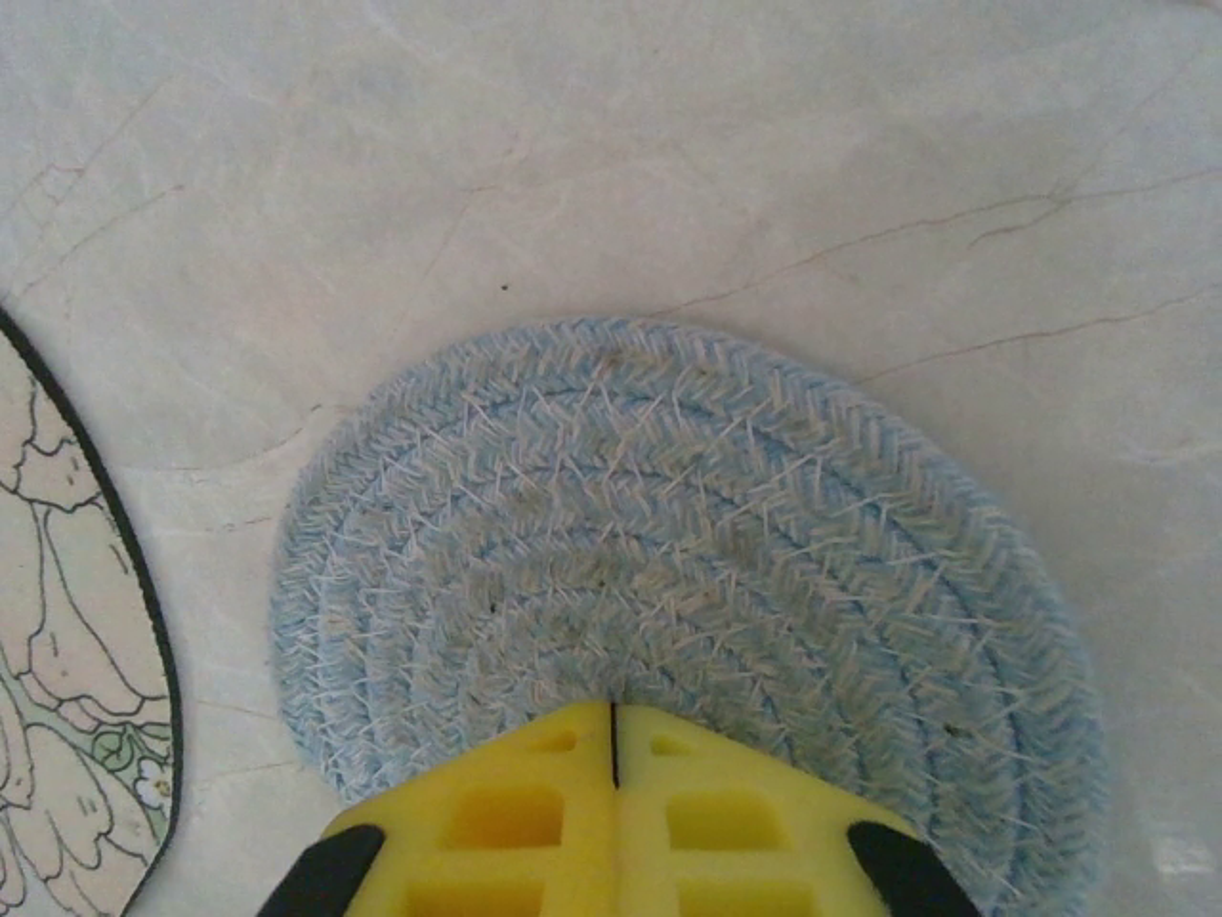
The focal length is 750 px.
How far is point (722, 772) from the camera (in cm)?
7.1
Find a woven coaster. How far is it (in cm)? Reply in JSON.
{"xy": [655, 514], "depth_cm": 8.6}
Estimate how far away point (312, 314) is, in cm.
10.1
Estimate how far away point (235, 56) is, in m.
0.095
